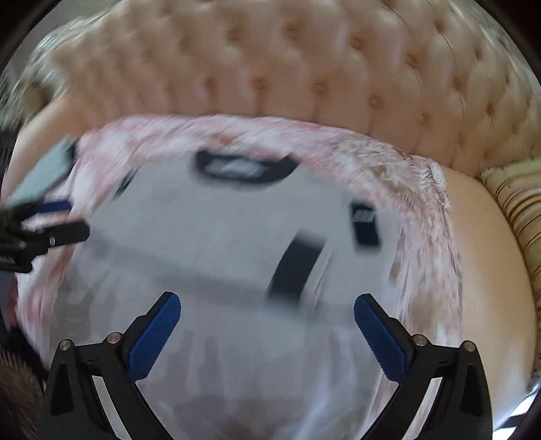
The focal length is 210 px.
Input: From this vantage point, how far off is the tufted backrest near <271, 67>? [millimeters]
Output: 379
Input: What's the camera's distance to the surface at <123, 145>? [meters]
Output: 0.343
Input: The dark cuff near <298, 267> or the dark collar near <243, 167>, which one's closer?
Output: dark cuff
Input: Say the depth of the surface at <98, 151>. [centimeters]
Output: 32.7
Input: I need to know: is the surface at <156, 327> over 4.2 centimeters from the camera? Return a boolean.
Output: True
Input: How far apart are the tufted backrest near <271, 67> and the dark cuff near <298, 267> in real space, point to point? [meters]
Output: 0.469
